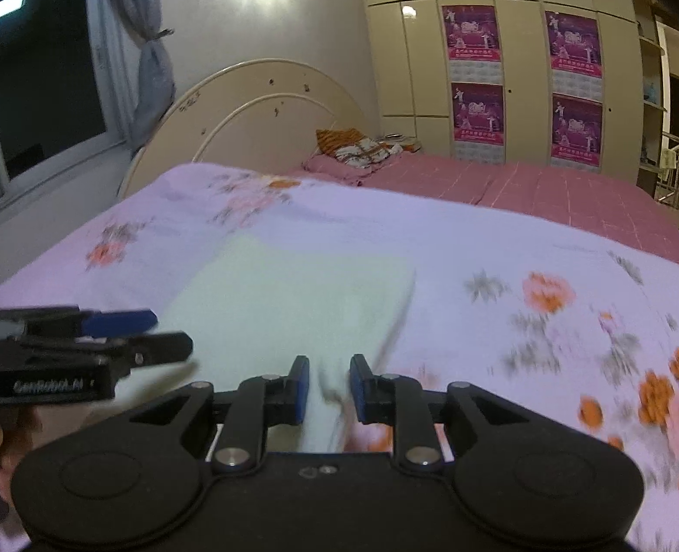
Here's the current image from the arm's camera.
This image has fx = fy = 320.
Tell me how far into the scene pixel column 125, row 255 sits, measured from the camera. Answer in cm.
Its depth is about 41.4 cm.
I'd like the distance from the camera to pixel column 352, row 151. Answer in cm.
It's about 172.4 cm away.
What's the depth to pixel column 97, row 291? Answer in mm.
About 345 mm.
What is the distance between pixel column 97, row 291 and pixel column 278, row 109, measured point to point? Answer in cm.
That's roughly 140.0 cm.
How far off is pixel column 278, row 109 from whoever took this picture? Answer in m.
Its depth is about 1.455 m.
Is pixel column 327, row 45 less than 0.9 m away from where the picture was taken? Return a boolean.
False
